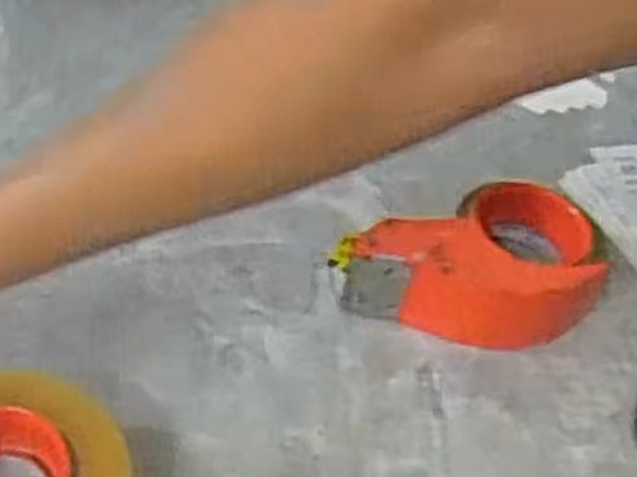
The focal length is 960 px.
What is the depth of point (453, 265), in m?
0.611
